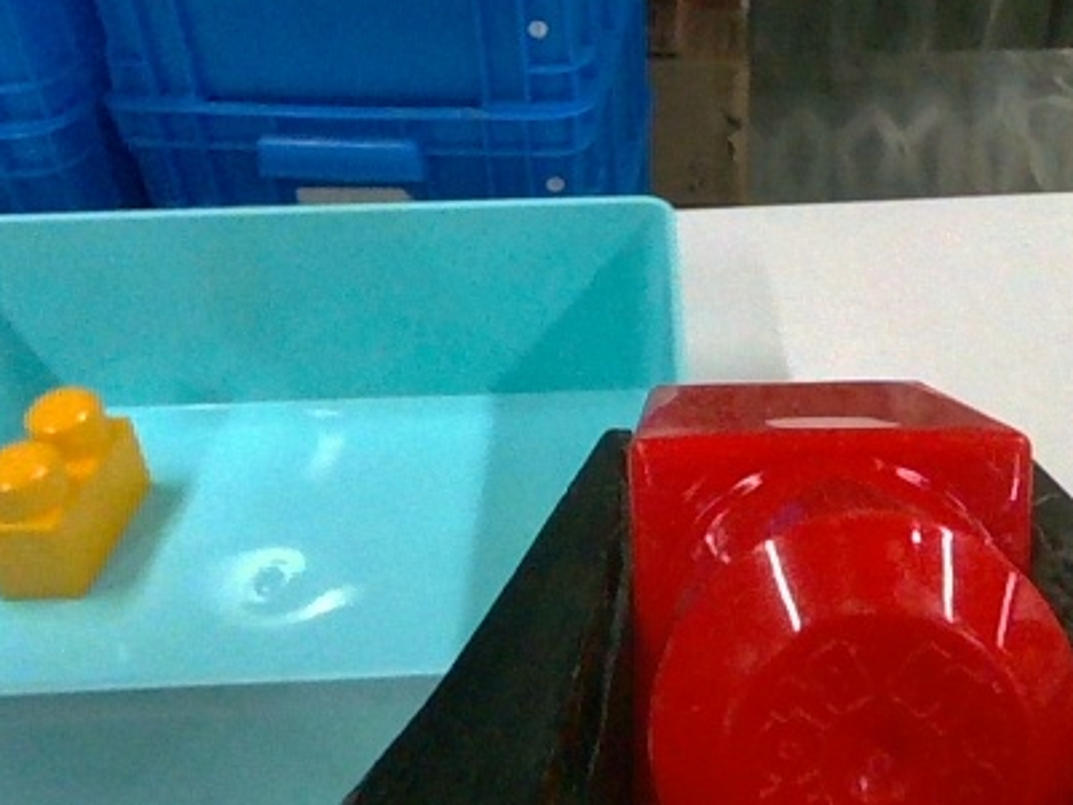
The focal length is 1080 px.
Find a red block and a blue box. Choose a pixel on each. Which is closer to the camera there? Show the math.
Red block: pixel (860, 691), depth ~ 6.5 cm
Blue box: pixel (367, 391), depth ~ 49.8 cm
Compare the depths: 6.5 < 49.8
Answer: red block
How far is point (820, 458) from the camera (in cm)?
8.1
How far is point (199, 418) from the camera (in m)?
0.489
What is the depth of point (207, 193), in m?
0.722
